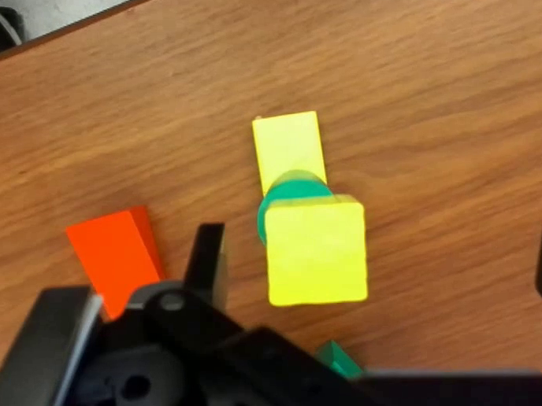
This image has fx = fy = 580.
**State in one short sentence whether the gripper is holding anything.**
The gripper does not appear to be holding anything.

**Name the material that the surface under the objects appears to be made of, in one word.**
Wood

**How much distance separates the camera from the yellow cube at x=318, y=255?**
Around 0.192m.

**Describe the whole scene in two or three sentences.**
Several brightly coloured blocks sit on a brown surface with a visible grain, seen from above. Yellow and green pieces are grouped near the middle, with an orange-red block off to the left and another green piece partly hidden lower down. Dark gripper parts cover the lower left of the view.

